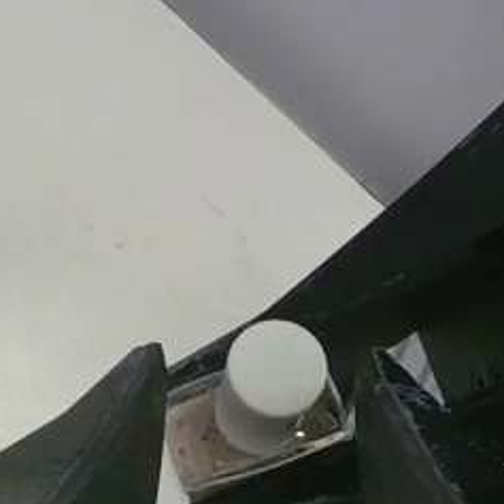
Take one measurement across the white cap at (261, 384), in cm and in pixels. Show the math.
True size ≈ 1.5 cm
Edges: (226, 366), (309, 408)
Apparent size = √((309 - 226)² + (408 - 366)²) = 93 px
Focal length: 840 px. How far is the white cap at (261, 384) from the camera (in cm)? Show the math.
Distance = focal length × true size / apparent size = 840 × 1.5 / 93 = 13.5 cm
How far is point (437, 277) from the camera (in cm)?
16.2
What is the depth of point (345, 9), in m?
0.707
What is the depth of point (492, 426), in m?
0.153
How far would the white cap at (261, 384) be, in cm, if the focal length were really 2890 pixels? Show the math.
Distance = focal length × true size / apparent size = 2890 × 1.5 / 93 = 46.6 cm
